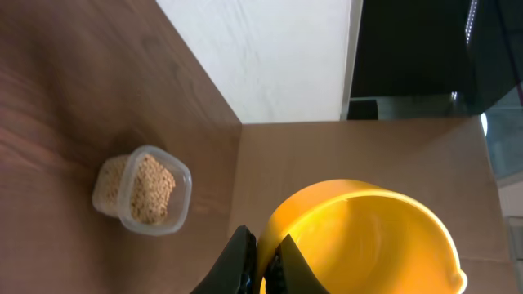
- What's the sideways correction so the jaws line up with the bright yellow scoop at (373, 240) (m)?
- Best guess: 0.054 metres to the right.
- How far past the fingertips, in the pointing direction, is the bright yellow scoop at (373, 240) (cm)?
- Looks like 2.4 centimetres.
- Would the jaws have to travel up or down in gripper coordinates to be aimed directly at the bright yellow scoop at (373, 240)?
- Move down.
